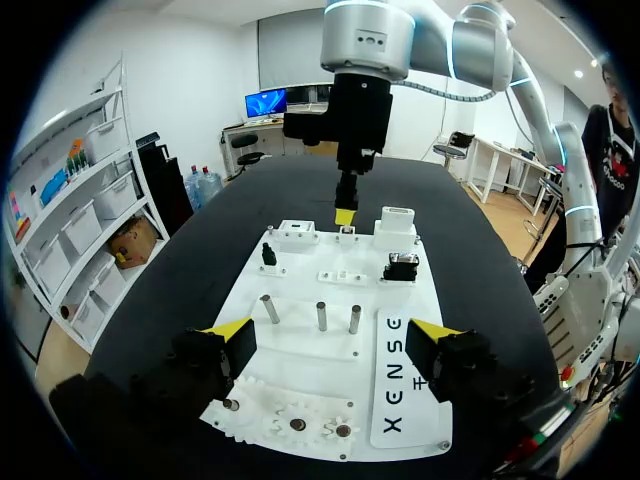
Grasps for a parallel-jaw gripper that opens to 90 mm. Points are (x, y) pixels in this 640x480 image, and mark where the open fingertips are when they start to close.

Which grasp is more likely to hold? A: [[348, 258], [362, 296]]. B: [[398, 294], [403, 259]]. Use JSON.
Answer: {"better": "B", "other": "misses"}

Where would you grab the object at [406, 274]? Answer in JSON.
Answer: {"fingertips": [[386, 257], [405, 294]]}

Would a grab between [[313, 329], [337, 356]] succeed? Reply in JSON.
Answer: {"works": false, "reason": "misses"}

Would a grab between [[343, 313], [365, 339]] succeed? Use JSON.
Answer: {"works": true}

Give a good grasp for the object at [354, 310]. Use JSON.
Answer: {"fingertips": [[341, 339], [371, 331]]}

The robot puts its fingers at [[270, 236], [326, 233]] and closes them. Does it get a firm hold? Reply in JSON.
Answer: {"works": true}

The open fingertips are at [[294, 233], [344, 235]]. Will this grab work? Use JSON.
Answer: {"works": false, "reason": "finger_hits_object"}

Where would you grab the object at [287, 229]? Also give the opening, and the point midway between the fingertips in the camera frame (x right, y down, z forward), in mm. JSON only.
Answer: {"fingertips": [[273, 235], [323, 236]], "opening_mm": 80, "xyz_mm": [-50, -13, 326]}

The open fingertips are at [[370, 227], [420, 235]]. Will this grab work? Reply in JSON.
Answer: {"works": true}

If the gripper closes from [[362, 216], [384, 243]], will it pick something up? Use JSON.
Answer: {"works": false, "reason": "slips"}

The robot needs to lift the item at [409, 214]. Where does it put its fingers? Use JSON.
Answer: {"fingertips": [[368, 226], [422, 233]]}

